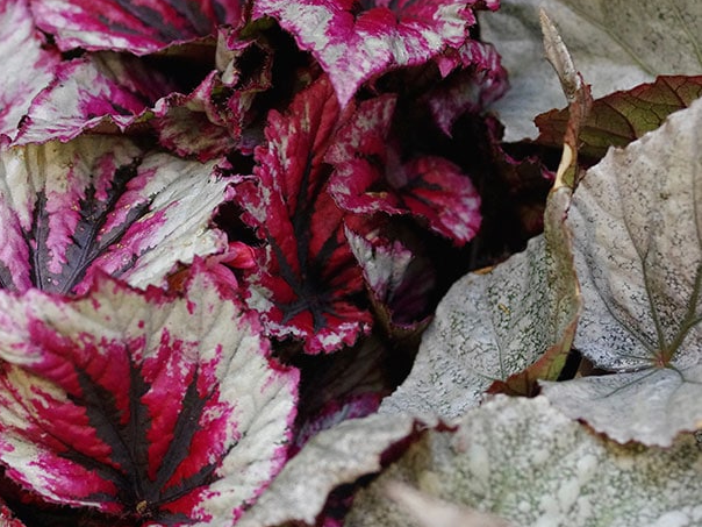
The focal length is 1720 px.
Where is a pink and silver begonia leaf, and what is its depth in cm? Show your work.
Location: (140, 401)
Edge pixels: (1, 360), (287, 443)
Size in pixels = sqrt((287 - 1)^2 + (443 - 360)^2) = 298 px
True size ≈ 9.0 cm
Depth = focal length * true size / size in pixels = 1720 * 9.0 / 298 = 51.9 cm
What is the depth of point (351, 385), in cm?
60.5
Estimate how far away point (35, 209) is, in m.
0.57
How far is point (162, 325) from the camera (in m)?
0.52
